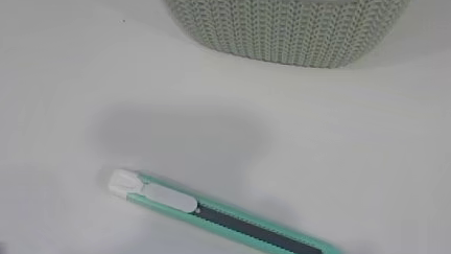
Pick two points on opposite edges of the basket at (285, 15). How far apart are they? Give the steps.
True span ≈ 12.6 cm
Edge pixels: (169, 10), (403, 10)
Span in pixels = 403 − 169 = 234 px
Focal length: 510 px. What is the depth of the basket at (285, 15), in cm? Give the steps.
Depth = focal length × true span / span in pixels = 510 × 12.6 / 234 = 27.5 cm
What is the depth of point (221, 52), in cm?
31.5
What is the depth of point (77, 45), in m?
0.313
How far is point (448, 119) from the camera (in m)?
0.308
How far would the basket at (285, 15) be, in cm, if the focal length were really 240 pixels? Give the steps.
Depth = focal length × true span / span in pixels = 240 × 12.6 / 234 = 12.9 cm
